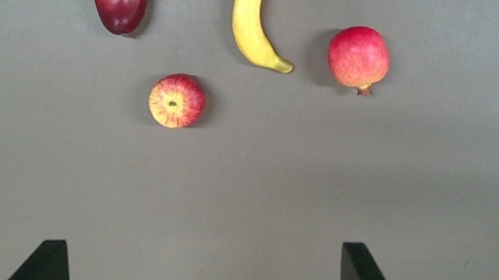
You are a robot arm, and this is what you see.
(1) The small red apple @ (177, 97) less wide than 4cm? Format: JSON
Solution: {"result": false}
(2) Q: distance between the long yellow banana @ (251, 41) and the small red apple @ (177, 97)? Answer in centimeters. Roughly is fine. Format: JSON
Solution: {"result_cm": 12}
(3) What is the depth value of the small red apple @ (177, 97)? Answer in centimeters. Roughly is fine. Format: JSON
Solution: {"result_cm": 58}
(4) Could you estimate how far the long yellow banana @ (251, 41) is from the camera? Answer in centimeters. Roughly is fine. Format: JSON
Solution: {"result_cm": 60}
